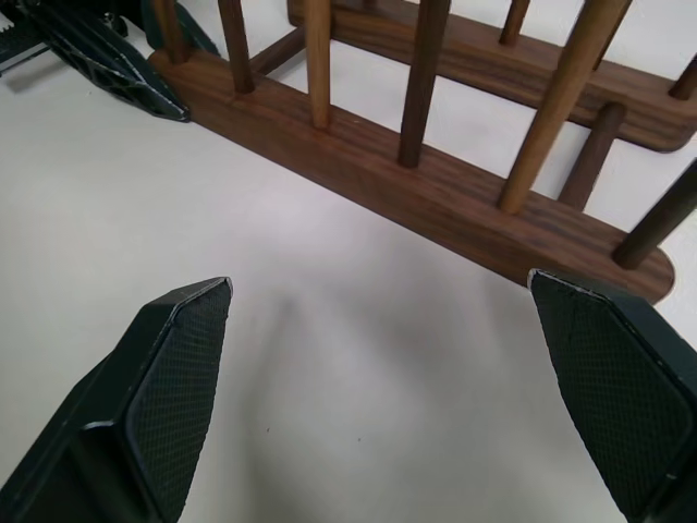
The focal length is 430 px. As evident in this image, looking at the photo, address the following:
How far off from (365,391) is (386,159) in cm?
7.8

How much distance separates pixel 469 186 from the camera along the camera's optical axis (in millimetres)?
140

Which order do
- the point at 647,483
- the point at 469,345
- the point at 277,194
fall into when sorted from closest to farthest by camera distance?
the point at 647,483, the point at 469,345, the point at 277,194

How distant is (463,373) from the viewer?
0.127m

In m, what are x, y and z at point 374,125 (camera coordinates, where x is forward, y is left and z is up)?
(0.160, -0.012, 0.051)

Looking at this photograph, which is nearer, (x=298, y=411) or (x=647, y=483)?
(x=647, y=483)

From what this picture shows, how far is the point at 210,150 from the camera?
0.189 m

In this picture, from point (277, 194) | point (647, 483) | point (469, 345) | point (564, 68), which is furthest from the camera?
point (277, 194)

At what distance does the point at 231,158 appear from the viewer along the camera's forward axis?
0.610 feet

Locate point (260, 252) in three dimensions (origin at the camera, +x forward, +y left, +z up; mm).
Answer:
(157, 30, 4)

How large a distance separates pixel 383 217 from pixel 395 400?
0.227ft

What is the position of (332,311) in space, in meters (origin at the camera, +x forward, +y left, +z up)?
(0.142, 0.003, -0.016)

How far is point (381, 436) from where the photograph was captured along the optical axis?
0.119 meters

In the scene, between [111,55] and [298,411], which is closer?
[298,411]

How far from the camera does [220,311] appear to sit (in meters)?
0.096

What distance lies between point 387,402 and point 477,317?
41 mm

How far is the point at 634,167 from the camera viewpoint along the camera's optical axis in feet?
0.586

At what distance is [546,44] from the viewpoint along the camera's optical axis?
0.635 ft

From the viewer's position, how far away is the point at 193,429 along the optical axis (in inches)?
3.00

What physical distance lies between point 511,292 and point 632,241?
0.040 metres

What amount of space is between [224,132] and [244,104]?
0.023 meters

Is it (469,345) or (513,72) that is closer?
(469,345)

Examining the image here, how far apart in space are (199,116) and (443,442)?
0.166 metres
